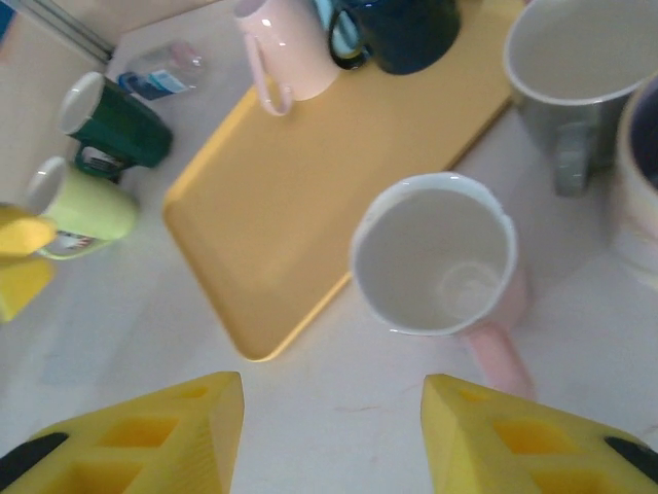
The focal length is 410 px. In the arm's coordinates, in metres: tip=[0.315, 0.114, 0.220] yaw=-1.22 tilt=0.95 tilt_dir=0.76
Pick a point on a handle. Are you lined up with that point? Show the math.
Handle: pixel (489, 342)
Going straight down, the gripper lands at: (485, 402)
Error right in the picture ≈ 0.021 m
Error up in the picture ≈ 0.024 m
Picture right, in the arm's axes = (cos(yaw), sin(yaw)) = (cos(-1.22), sin(-1.22)) = (0.344, -0.939)
Picture up, in the arm's axes = (-sin(yaw), cos(yaw)) = (0.939, 0.344)
Move = error right × picture right + error up × picture up = 0.021 × (0.344, -0.939) + 0.024 × (0.939, 0.344) = (0.030, -0.011) m
Goal = tip + move = (0.315, 0.114) + (0.030, -0.011) = (0.345, 0.103) m
Length of the move = √(0.030² + (-0.011)²) = 0.032 m
Lined up (within 0.02 m)? 0.032 ≥ 0.02, so no
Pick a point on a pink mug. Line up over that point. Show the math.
Pink mug: pixel (282, 30)
Going straight down, the gripper lands at: (485, 402)
Error right in the picture ≈ -0.121 m
Error up in the picture ≈ 0.316 m
Picture right, in the arm's axes = (cos(yaw), sin(yaw)) = (cos(-1.22), sin(-1.22)) = (0.344, -0.939)
Picture up, in the arm's axes = (-sin(yaw), cos(yaw)) = (0.939, 0.344)
Move = error right × picture right + error up × picture up = -0.121 × (0.344, -0.939) + 0.316 × (0.939, 0.344) = (0.255, 0.222) m
Goal = tip + move = (0.315, 0.114) + (0.255, 0.222) = (0.570, 0.336) m
Length of the move = √(0.255² + 0.222²) = 0.338 m
Lined up before moving (within 0.02 m)? 0.338 ≥ 0.02, so no
